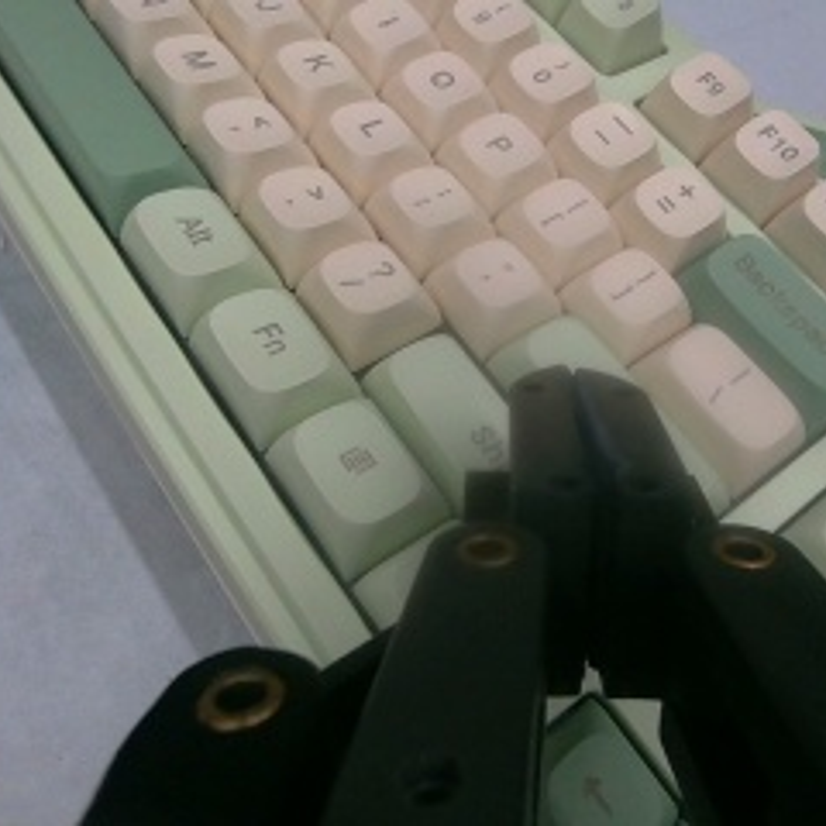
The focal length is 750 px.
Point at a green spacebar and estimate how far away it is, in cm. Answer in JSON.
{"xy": [118, 153], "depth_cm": 12.2}
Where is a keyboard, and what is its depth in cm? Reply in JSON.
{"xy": [363, 204], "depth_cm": 13.2}
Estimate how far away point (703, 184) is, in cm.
13.9
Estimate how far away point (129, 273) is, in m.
0.119
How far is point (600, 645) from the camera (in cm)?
7.9
